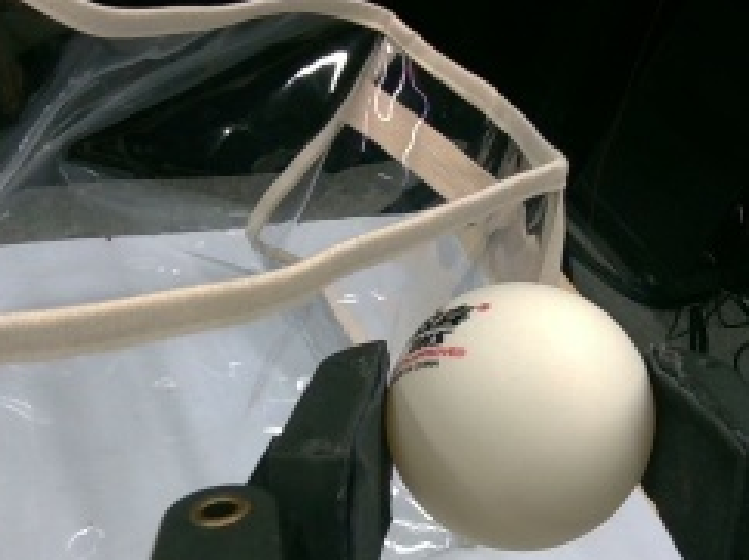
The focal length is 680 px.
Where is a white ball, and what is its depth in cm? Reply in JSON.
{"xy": [521, 413], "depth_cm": 8.6}
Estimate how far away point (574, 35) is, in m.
1.276
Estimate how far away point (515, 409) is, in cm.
8.6
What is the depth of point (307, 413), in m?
0.082
